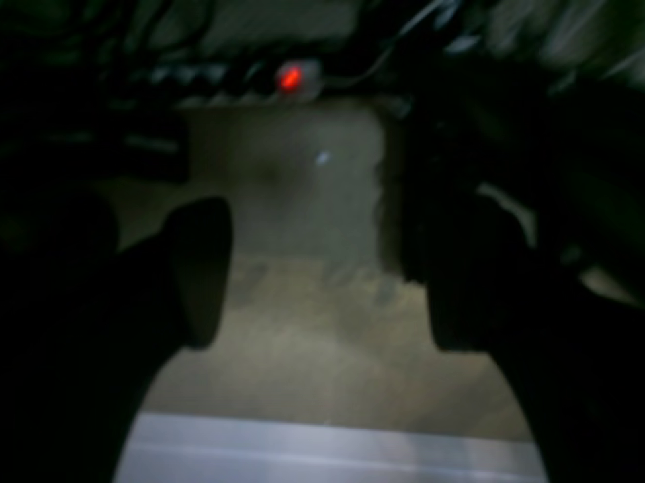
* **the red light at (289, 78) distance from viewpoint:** 48.1 cm
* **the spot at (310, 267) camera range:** 76.9 cm
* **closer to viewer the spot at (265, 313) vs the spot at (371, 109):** The spot at (371, 109)
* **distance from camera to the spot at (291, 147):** 63.4 cm
